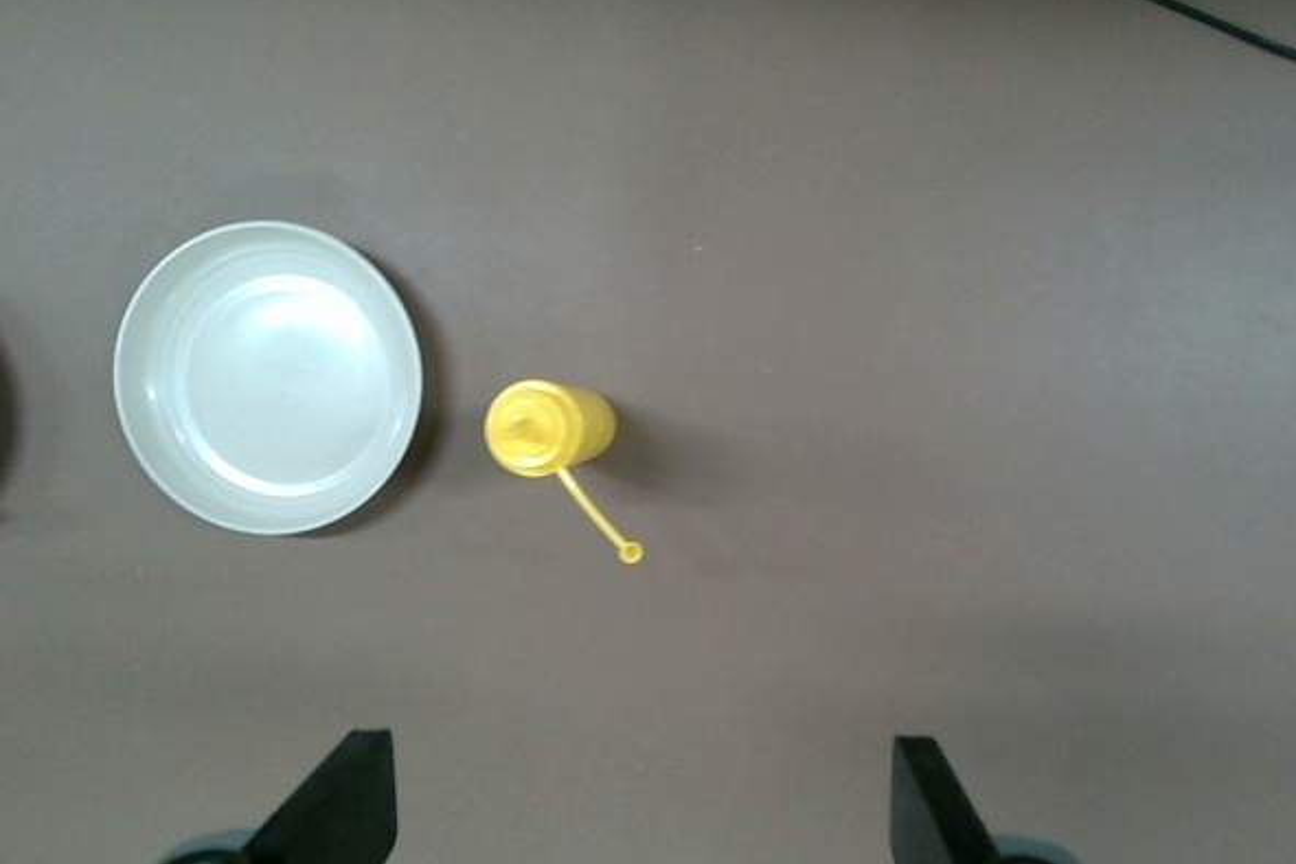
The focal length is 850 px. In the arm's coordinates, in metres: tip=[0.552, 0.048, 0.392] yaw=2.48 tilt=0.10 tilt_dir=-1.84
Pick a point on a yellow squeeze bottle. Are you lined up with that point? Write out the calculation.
Yellow squeeze bottle: at (549, 426)
Going straight down, the gripper lands at: (708, 522)
Offset right in the picture ≈ -0.070 m
Offset up in the picture ≈ 0.064 m
Picture right, in the arm's axes = (cos(yaw), sin(yaw)) = (cos(2.48), sin(2.48)) = (-0.789, 0.614)
Picture up, in the arm's axes = (-sin(yaw), cos(yaw)) = (-0.614, -0.789)
Move = offset right × picture right + offset up × picture up = -0.070 × (-0.789, 0.614) + 0.064 × (-0.614, -0.789) = (0.016, -0.093) m
New position = tip + move = (0.552, 0.048) + (0.016, -0.093) = (0.568, -0.045) m
Distance to move = √(0.016² + (-0.093)²) = 0.094 m
Lined up (within 0.02 m)? 0.094 ≥ 0.02, so no
